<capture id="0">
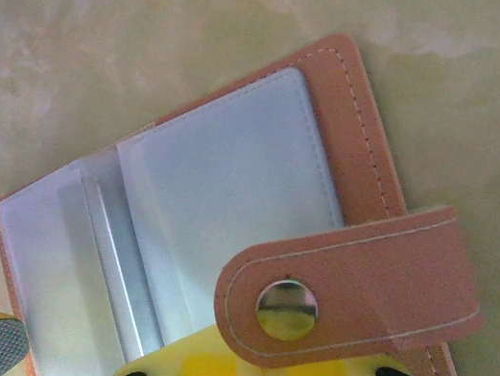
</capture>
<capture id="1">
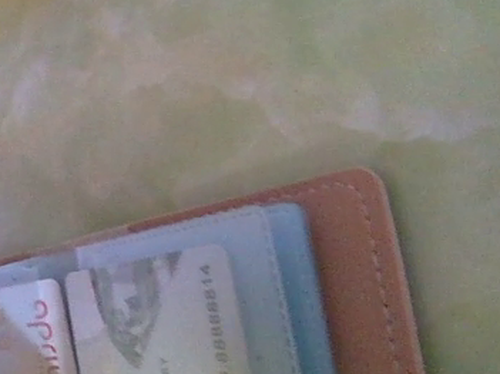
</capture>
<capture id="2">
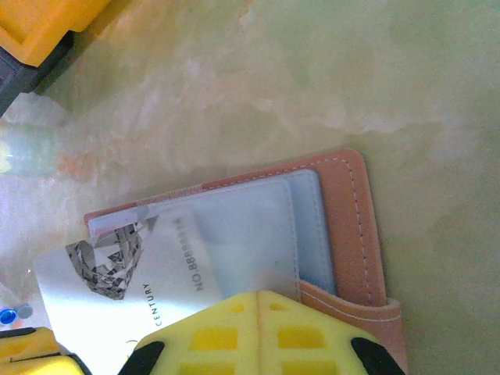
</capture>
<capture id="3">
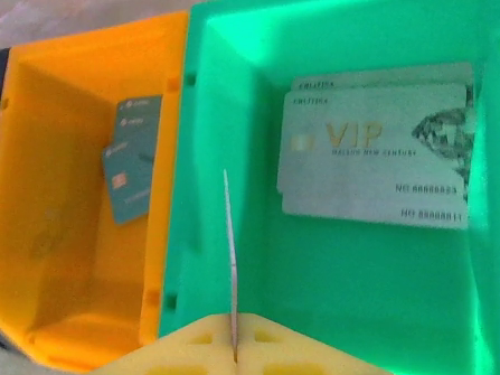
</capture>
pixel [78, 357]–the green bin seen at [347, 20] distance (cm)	21
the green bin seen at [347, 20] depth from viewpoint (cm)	17
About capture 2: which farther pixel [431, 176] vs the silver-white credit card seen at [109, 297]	silver-white credit card seen at [109, 297]
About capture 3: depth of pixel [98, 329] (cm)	25
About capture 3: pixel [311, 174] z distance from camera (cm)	22
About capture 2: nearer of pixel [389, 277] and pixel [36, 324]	pixel [389, 277]
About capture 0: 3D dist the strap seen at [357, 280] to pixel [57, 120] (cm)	13
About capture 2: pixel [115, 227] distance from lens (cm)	12
